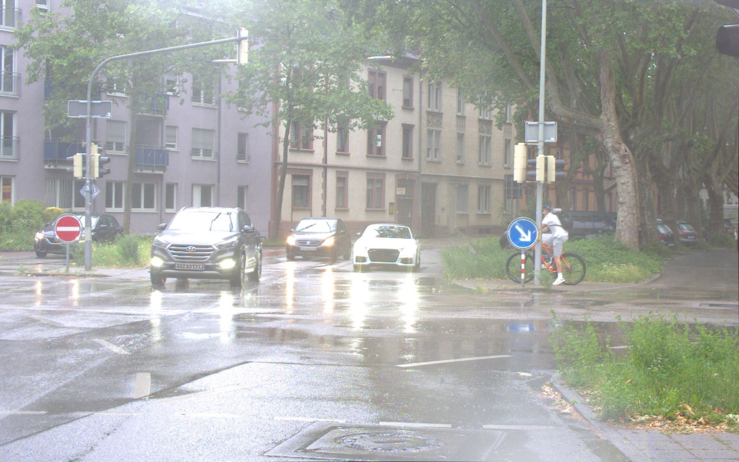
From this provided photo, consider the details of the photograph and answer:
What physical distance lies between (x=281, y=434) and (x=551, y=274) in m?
18.7

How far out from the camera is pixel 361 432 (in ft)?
29.3

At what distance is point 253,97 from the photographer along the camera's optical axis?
65.5 meters

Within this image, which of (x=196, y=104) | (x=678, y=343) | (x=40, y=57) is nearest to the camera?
(x=678, y=343)

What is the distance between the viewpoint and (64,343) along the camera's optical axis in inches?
1172

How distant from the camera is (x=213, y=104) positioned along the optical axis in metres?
67.7

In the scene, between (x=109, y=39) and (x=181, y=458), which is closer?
(x=181, y=458)

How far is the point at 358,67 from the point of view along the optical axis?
219 feet

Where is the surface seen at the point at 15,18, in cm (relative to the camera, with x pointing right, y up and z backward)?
(-1501, 881, -5635)

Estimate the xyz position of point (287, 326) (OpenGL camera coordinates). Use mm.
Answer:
(-978, -1225, -16287)

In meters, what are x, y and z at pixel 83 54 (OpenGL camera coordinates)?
(-11.18, 6.71, -51.96)

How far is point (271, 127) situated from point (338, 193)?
7.48 m

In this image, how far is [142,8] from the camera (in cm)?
5078

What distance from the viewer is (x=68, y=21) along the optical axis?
5882 centimetres

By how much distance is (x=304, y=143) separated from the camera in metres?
68.0

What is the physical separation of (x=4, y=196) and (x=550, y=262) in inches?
1292

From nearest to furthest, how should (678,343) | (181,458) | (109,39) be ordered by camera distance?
1. (181,458)
2. (678,343)
3. (109,39)

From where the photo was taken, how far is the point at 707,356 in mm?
11703

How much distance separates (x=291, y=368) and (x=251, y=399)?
5.98 feet

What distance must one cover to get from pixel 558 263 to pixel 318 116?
111ft

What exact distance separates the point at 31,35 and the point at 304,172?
82.5ft

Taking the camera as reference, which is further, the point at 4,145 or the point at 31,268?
the point at 4,145
